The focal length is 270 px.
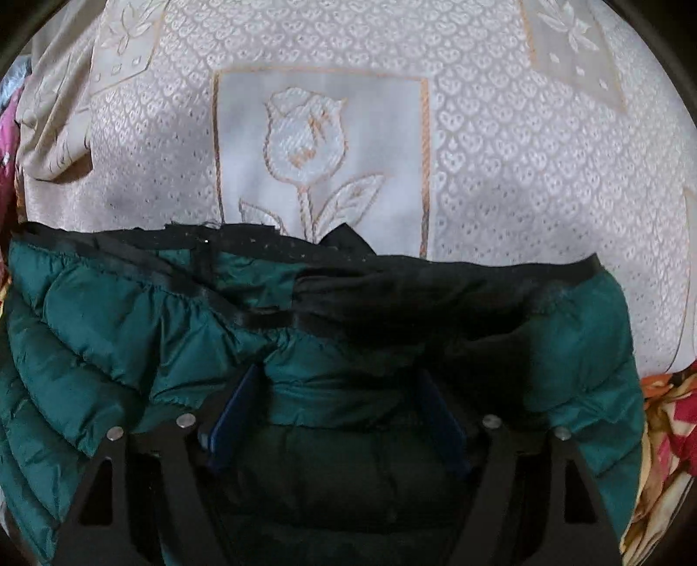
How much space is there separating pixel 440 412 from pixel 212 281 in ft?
0.377

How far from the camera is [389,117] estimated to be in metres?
0.115

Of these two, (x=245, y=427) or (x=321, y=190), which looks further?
(x=321, y=190)

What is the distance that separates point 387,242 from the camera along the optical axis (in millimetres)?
137

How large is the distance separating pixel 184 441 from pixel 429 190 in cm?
14.8

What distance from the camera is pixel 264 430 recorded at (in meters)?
0.098

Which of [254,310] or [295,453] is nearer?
[295,453]

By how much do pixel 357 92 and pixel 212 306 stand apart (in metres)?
0.132

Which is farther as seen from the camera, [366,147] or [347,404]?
[366,147]

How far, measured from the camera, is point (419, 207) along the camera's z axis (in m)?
0.128

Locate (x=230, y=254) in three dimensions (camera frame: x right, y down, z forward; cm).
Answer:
(-5.2, -2.2, 12.3)

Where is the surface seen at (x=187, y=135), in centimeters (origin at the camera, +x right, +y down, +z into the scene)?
(-8.3, -9.1, 11.1)

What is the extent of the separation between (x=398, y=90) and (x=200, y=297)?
5.76 inches

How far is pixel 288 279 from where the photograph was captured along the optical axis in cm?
12.0

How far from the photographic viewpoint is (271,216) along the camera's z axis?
0.451 feet

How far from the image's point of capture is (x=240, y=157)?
12.6cm

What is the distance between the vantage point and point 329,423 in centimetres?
9.9

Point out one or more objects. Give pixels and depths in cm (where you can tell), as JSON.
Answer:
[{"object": "jacket", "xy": [109, 314]}, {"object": "cream cloth", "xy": [327, 131], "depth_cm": 12.1}]
